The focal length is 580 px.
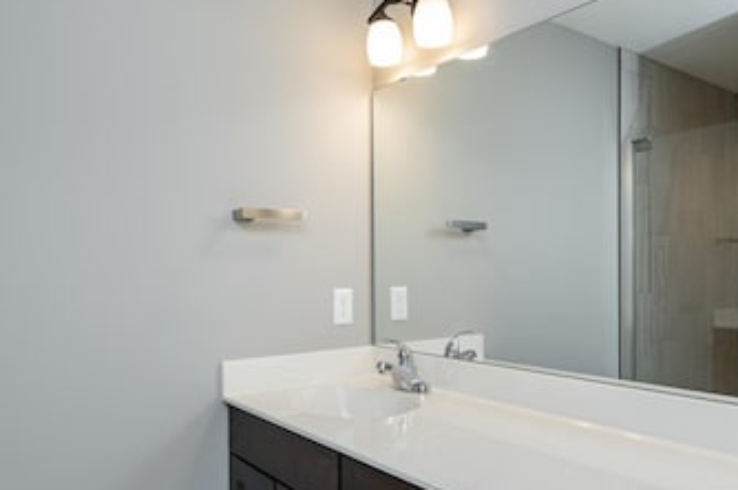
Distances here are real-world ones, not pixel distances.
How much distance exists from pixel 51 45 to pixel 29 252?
1.80ft

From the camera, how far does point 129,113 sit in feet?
5.42

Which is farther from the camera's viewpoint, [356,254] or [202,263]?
[356,254]

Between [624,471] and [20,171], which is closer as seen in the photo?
[624,471]

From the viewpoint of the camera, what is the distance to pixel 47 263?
4.99 ft

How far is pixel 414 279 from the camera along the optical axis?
2018mm

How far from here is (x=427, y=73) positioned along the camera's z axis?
1986 millimetres

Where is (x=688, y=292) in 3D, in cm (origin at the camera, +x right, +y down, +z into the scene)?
(72, 11, 131)

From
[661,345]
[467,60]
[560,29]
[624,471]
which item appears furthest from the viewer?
[467,60]

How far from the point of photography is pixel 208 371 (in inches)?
69.5

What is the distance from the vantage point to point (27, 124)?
1506 millimetres

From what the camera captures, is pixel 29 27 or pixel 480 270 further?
pixel 480 270

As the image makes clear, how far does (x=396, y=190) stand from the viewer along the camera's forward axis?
209 cm

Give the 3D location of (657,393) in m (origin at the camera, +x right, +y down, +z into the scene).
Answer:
(0.65, 0.34, 1.30)

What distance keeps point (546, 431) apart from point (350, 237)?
0.98m

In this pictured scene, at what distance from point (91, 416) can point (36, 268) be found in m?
0.42

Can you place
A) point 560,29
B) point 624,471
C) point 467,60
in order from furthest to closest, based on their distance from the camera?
1. point 467,60
2. point 560,29
3. point 624,471

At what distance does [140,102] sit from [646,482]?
5.12ft

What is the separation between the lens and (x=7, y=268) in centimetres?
147

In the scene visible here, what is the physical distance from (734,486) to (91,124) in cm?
169

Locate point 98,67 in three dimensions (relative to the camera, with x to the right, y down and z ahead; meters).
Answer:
(-0.74, -0.49, 1.61)

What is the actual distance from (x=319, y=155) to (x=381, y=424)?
37.7 inches

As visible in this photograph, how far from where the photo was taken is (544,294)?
164cm
